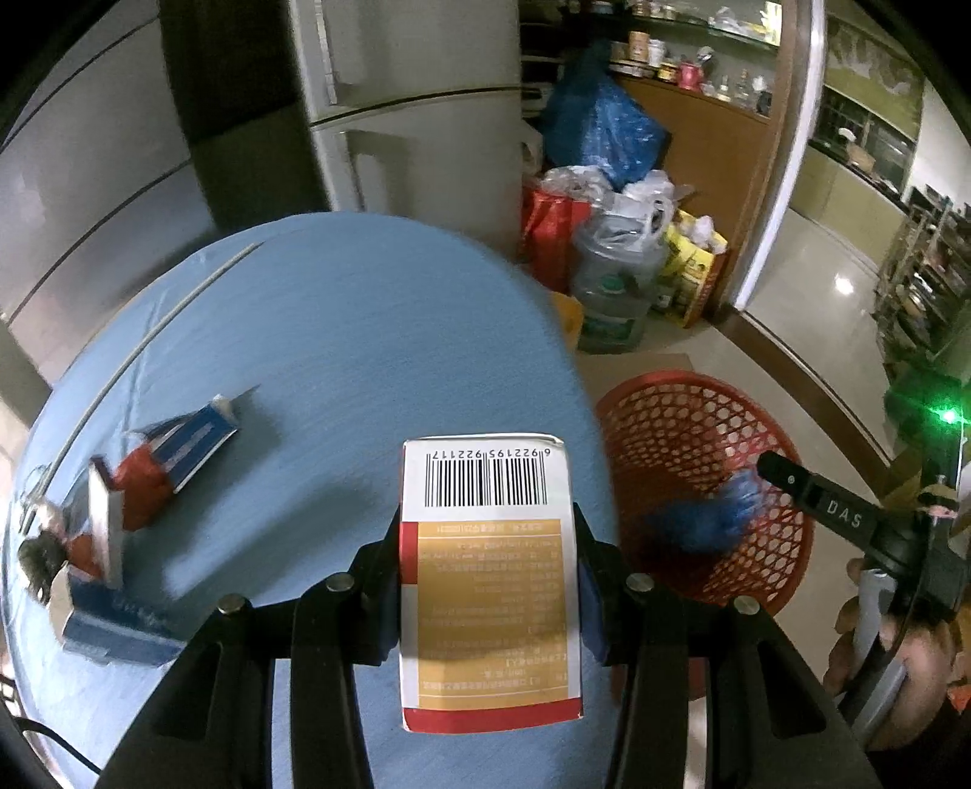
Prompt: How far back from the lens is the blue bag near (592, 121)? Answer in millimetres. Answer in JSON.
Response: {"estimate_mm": 898}

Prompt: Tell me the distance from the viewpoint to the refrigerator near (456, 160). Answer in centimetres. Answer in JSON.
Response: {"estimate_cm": 72.8}

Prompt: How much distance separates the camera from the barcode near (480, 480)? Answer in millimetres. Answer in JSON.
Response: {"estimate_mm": 99}

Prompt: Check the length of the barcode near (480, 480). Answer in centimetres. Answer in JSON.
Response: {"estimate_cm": 3.3}

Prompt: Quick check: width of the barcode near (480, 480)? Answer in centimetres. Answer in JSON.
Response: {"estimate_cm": 1.3}

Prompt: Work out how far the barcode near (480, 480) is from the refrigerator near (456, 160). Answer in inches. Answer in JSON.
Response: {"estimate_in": 34.8}

